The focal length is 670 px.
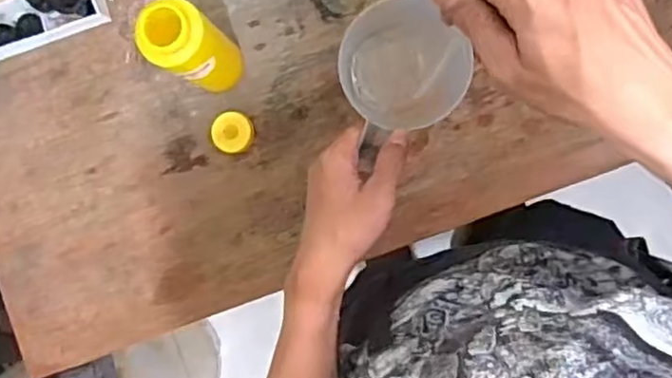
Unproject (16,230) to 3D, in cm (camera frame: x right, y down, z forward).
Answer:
(-36.3, 4.6, 73.2)

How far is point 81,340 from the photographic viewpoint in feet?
2.478

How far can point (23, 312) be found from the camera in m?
0.734

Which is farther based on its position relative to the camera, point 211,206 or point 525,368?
point 211,206

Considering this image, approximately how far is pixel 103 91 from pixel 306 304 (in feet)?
1.278

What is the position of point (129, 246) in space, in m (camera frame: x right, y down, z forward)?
(-0.231, 0.064, 0.731)

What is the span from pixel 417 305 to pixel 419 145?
0.906 ft

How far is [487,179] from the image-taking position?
0.699 m

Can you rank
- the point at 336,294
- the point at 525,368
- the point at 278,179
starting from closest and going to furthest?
the point at 525,368 < the point at 336,294 < the point at 278,179

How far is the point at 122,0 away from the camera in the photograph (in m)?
0.724

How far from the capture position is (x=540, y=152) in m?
0.681

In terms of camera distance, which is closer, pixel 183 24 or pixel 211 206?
pixel 183 24

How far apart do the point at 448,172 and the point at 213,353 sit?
947 mm

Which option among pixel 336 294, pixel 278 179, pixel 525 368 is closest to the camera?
pixel 525 368

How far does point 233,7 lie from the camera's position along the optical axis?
712mm

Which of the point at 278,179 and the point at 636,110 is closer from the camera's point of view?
the point at 636,110

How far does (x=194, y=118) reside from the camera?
28.30 inches

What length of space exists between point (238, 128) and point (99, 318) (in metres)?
0.266

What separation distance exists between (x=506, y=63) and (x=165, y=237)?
0.476 metres

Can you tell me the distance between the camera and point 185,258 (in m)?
0.728

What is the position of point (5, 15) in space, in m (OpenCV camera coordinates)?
(-0.367, -0.192, 0.710)

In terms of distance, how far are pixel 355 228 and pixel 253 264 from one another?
241 mm

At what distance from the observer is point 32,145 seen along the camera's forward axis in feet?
2.399
